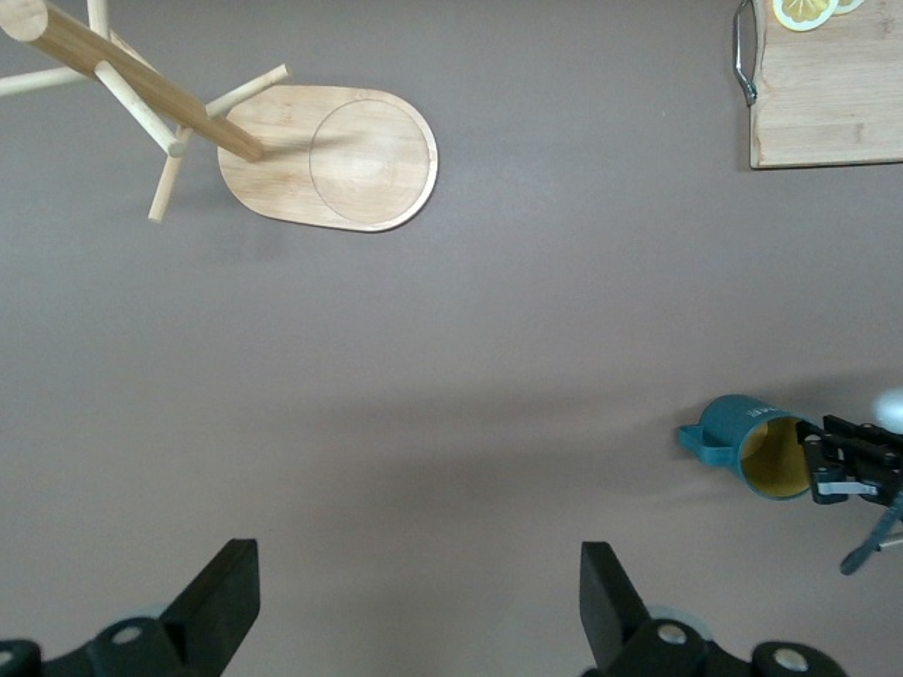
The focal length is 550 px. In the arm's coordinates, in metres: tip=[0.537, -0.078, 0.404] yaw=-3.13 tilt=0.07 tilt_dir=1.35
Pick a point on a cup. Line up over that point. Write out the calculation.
Cup: at (734, 430)
Going straight down, the gripper lands at: (453, 341)
Error right in the image ≈ 0.264 m
Error up in the image ≈ -0.077 m
Image right, in the arm's axes = (cos(yaw), sin(yaw)) = (cos(-3.13), sin(-3.13)) = (-1.000, -0.012)
Image up, in the arm's axes = (-sin(yaw), cos(yaw)) = (0.012, -1.000)
Move = error right × image right + error up × image up = 0.264 × (-1.000, -0.012) + (-0.077) × (0.012, -1.000) = (-0.265, 0.074) m
Goal = tip + move = (0.537, -0.078) + (-0.265, 0.074) = (0.272, -0.004) m
Length of the move = √((-0.265)² + 0.074²) = 0.275 m
Lined up before moving (within 0.02 m)? 0.275 ≥ 0.02, so no
